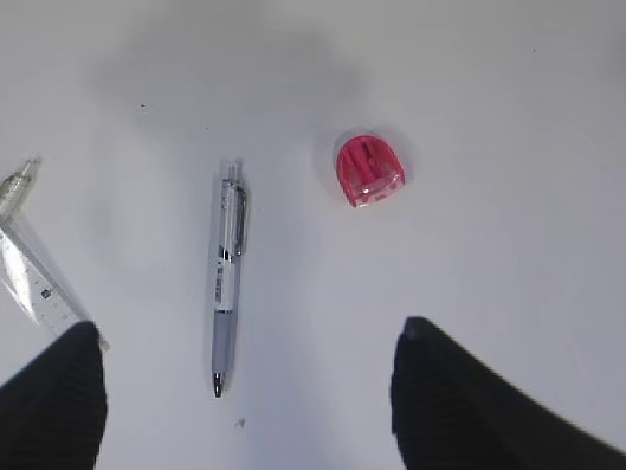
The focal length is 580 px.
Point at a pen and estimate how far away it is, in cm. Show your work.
Location: (232, 192)
Edges: (221, 393), (236, 162)
Size in pixels = sqrt((236 - 221)**2 + (393 - 162)**2) = 231 px
Actual size ~ 14.9 cm
Distance from the camera = focal length * actual size / size in pixels = 580 * 14.9 / 231 = 37.4 cm
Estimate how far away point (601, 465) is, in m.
0.069
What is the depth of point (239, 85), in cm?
37.8
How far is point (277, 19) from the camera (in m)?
0.375
